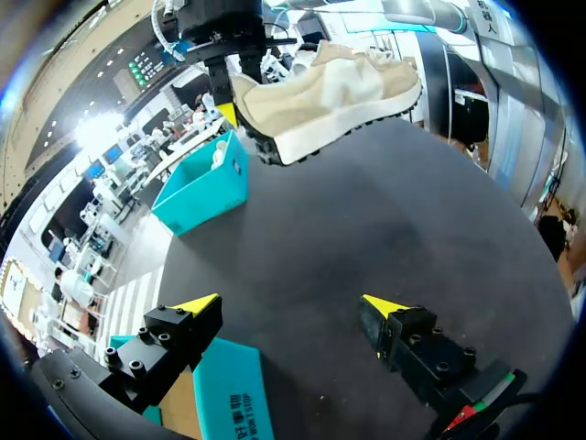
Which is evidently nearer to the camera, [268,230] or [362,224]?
[362,224]

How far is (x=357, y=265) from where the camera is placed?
1.028 feet

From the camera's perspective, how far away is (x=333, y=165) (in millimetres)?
524

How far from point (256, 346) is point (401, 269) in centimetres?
27.4

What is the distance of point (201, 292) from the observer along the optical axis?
1.310ft

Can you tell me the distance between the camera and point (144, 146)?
4305 mm

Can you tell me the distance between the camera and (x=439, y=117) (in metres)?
1.429

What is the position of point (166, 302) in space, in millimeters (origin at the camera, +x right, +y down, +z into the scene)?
(-341, 212, 419)

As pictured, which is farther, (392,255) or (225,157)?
(225,157)

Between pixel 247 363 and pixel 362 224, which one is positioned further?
pixel 362 224

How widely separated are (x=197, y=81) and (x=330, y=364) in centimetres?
700.3

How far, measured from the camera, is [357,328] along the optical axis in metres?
0.245

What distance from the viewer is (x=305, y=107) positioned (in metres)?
0.170

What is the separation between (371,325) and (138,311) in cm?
254.3

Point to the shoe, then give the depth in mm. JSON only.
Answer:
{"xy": [330, 92], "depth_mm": 162}

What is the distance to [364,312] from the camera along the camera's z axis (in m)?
0.096

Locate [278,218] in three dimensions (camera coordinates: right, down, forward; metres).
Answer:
(-0.029, -0.014, 0.463)

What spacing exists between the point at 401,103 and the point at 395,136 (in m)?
0.423
